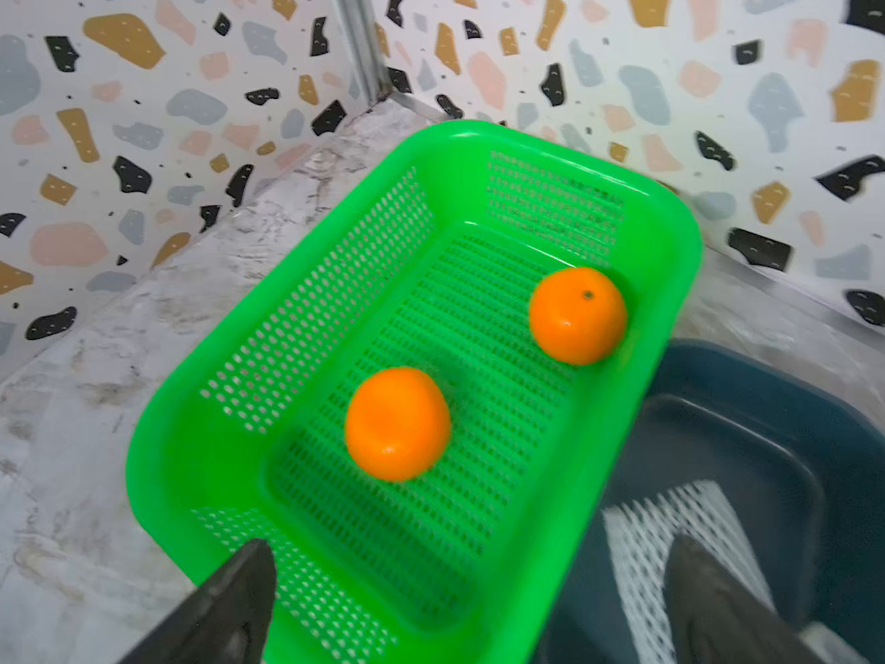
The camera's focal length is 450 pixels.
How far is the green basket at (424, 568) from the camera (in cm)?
28.7
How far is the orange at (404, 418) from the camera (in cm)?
30.0
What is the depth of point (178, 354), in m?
0.420
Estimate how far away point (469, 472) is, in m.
0.337
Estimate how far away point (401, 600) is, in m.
0.298
